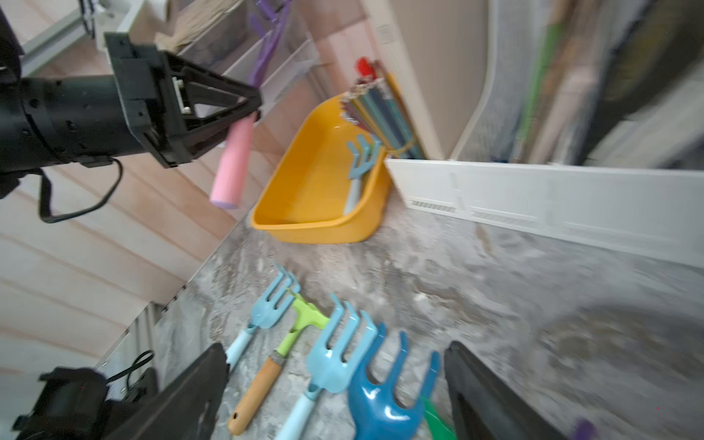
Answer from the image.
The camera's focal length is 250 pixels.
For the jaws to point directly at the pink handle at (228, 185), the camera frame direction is up.
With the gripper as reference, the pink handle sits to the left.
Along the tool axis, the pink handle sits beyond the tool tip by fifteen centimetres.
